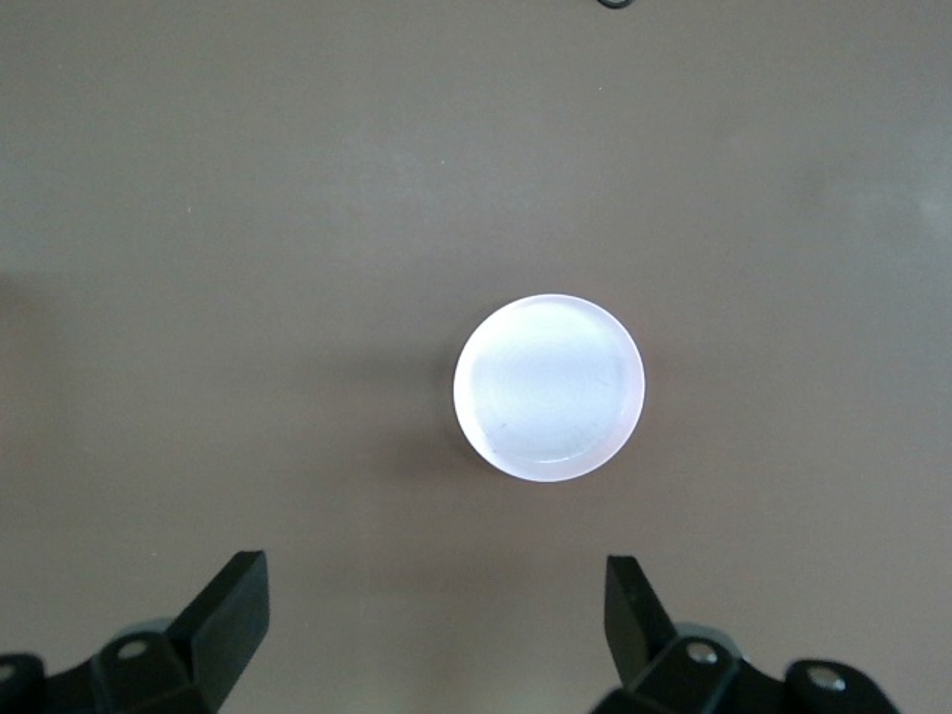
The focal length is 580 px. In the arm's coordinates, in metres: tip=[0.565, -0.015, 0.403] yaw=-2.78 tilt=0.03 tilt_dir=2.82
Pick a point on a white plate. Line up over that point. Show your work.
White plate: at (551, 372)
Spot straight below the gripper: (454, 365)
Error right in the picture ≈ 0.093 m
Error up in the picture ≈ -0.008 m
Picture right, in the arm's axes = (cos(yaw), sin(yaw)) = (cos(-2.78), sin(-2.78)) = (-0.935, -0.354)
Picture up, in the arm's axes = (-sin(yaw), cos(yaw)) = (0.354, -0.935)
Move = error right × picture right + error up × picture up = 0.093 × (-0.935, -0.354) + (-0.008) × (0.354, -0.935) = (-0.090, -0.025) m
Target = tip + move = (0.565, -0.015) + (-0.090, -0.025) = (0.475, -0.040) m
Distance to move = √((-0.090)² + (-0.025)²) = 0.093 m
Already lined up (within 0.02 m)? 0.093 ≥ 0.02, so no
